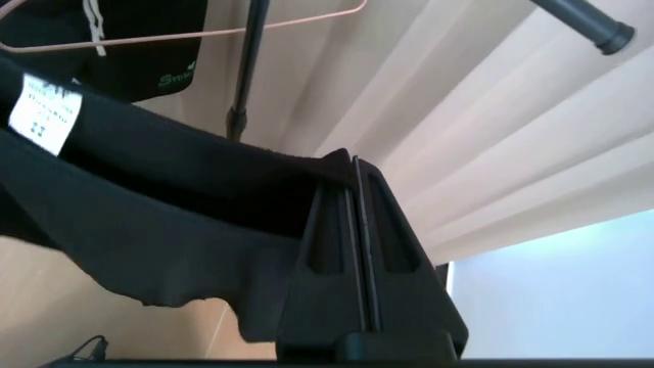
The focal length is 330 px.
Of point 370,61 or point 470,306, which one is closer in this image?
point 370,61

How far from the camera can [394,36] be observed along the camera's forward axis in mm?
633

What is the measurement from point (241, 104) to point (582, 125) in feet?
2.217

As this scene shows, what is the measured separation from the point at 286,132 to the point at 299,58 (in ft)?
1.034

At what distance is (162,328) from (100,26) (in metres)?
0.998

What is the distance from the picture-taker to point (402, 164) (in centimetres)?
100.7

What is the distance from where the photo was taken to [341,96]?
824mm

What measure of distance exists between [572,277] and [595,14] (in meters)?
0.917

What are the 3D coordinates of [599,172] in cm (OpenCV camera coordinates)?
(64.1, -2.7, 77.1)

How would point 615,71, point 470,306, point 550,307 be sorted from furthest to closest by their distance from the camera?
point 470,306 > point 550,307 > point 615,71

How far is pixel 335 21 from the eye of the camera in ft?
2.132

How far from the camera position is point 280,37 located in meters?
0.704

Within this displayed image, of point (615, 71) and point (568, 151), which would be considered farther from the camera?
point (568, 151)

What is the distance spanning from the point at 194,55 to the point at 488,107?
0.670 metres

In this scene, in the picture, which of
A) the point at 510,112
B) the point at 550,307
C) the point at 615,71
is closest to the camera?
the point at 615,71

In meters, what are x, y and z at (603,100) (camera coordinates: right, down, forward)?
(0.513, -0.154, 0.608)

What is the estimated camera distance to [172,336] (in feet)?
3.715

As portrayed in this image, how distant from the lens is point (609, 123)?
645 mm

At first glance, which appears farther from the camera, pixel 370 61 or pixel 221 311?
pixel 221 311

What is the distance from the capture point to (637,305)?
784mm

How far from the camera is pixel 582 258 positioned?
3.052 feet

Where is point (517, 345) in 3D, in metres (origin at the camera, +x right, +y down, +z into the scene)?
(0.589, 0.498, 1.012)

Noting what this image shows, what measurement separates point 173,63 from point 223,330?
3.090 ft
